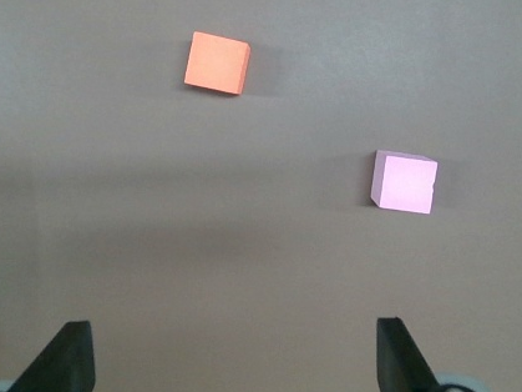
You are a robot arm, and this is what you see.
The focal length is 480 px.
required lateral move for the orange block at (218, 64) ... Left
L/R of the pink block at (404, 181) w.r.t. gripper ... Right
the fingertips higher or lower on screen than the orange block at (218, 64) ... Lower
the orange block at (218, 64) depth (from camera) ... 55 cm
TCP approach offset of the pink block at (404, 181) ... 39 cm
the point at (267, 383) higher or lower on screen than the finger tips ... Lower
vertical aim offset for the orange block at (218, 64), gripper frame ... Up by 11 cm
